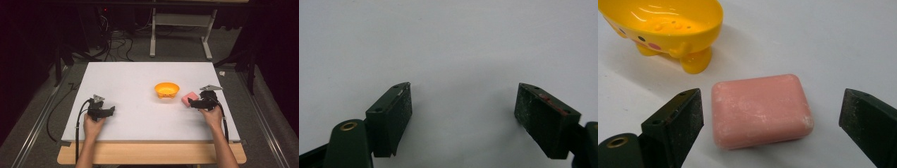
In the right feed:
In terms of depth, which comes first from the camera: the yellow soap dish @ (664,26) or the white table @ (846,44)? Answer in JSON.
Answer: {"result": "yellow soap dish"}
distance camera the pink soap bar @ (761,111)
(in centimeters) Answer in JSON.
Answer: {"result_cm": 13.1}
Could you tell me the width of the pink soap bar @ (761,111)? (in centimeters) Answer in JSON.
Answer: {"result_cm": 7.4}
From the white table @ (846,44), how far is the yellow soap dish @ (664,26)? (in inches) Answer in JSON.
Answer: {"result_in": 8.3}
